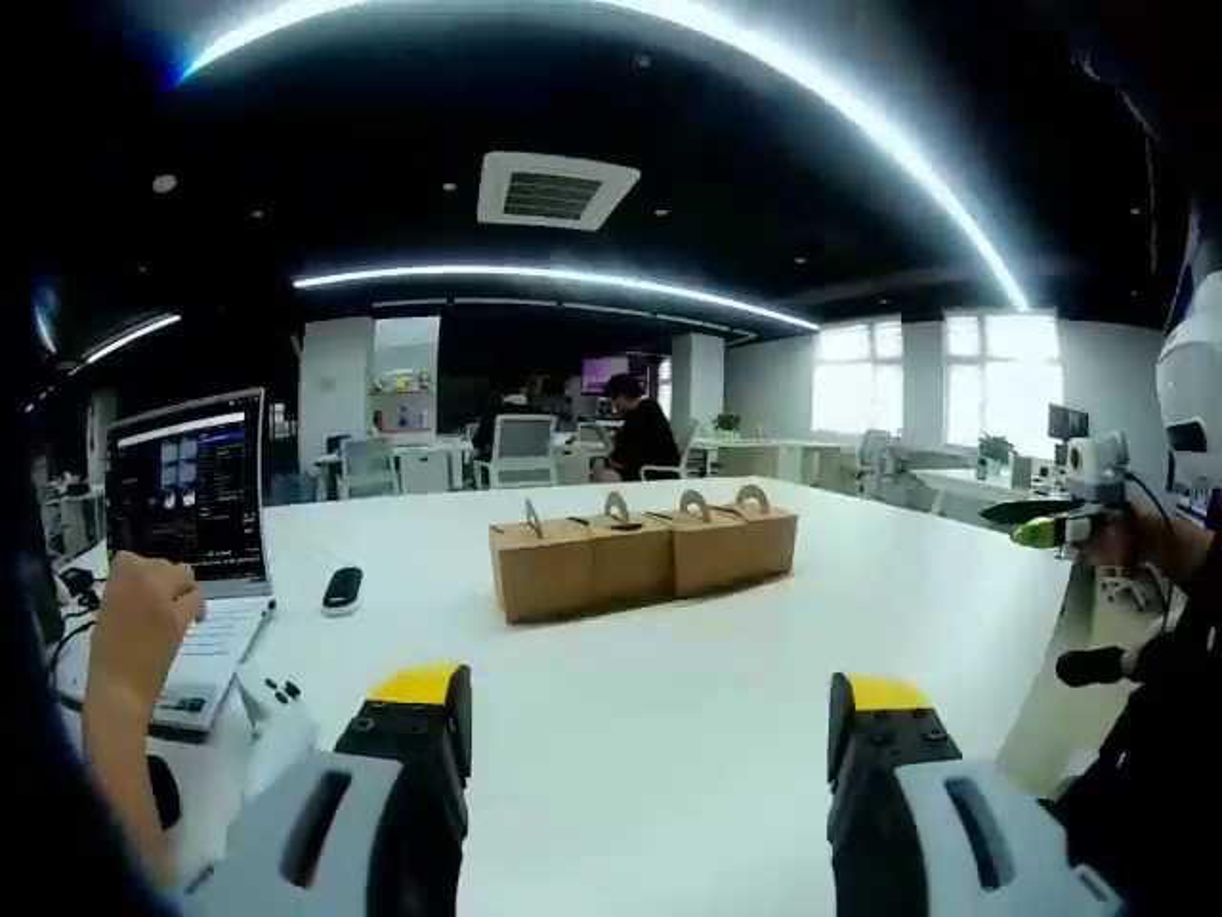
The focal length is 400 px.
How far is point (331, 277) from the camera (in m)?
2.573
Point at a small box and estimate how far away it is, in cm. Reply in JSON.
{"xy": [541, 558], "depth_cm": 38.5}
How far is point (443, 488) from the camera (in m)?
2.888
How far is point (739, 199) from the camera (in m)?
2.228
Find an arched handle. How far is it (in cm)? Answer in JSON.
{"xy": [694, 501], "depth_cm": 49.7}
